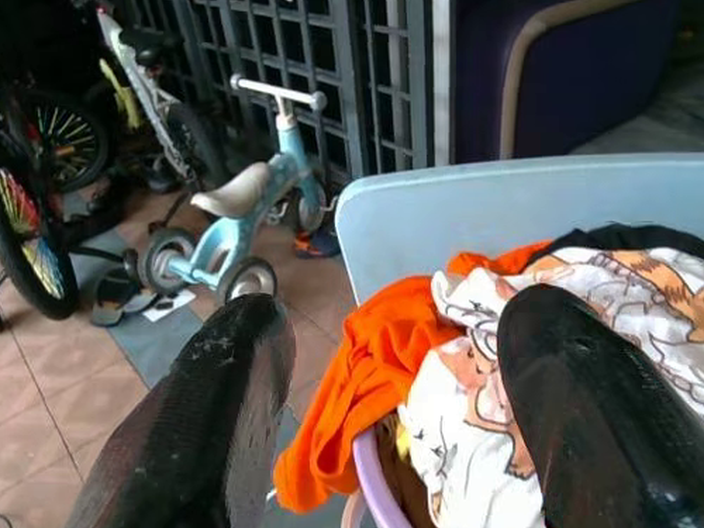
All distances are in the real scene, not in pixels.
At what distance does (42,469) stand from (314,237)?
807 mm

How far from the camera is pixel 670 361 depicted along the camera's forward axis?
26.8cm

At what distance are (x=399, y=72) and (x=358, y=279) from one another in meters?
0.887

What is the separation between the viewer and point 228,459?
6.2 centimetres

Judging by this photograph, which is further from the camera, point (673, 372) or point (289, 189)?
point (289, 189)

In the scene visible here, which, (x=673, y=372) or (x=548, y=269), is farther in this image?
(x=548, y=269)

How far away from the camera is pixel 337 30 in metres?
1.306

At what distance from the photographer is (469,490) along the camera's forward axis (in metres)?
0.257

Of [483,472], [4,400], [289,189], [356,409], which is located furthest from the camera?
[289,189]

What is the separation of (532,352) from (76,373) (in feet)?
4.501

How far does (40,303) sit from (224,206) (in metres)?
0.464

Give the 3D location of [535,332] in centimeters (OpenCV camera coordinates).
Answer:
(2.8, 1.0, 8.4)

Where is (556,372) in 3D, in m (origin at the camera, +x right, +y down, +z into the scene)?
(0.028, 0.015, 0.076)

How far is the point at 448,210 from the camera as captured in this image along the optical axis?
507mm

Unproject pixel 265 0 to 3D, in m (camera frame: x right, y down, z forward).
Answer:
(-0.228, -0.695, 1.533)

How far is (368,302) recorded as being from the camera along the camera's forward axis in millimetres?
421

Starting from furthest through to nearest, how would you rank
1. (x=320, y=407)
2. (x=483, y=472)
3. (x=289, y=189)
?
(x=289, y=189) > (x=320, y=407) > (x=483, y=472)

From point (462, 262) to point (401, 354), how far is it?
14.9cm

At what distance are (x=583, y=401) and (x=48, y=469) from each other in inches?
48.85

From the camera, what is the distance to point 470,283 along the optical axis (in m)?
0.339

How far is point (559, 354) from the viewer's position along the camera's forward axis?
76 mm

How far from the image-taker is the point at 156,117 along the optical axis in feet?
5.407

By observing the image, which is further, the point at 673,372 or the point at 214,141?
the point at 214,141
